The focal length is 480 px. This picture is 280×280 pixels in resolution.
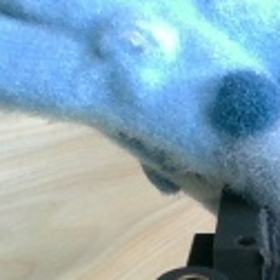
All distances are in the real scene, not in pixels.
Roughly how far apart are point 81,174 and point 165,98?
0.657 ft

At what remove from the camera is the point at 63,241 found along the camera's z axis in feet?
0.835

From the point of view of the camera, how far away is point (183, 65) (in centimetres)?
8.8

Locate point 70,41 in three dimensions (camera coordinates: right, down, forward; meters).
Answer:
(-0.011, -0.017, 0.091)

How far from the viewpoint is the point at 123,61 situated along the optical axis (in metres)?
0.087

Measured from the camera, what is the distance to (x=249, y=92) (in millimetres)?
85

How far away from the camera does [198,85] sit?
0.284 ft

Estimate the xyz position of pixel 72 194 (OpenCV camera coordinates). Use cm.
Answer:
(-3.4, 2.9, 27.2)

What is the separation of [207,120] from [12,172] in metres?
0.193

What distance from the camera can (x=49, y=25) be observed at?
0.306 ft

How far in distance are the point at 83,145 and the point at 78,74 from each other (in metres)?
0.207

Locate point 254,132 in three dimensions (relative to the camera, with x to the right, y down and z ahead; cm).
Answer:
(2.0, -0.1, 8.3)

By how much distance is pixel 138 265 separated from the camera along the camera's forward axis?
0.269 metres

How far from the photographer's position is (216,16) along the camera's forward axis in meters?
0.096

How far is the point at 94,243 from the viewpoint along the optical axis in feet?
0.860
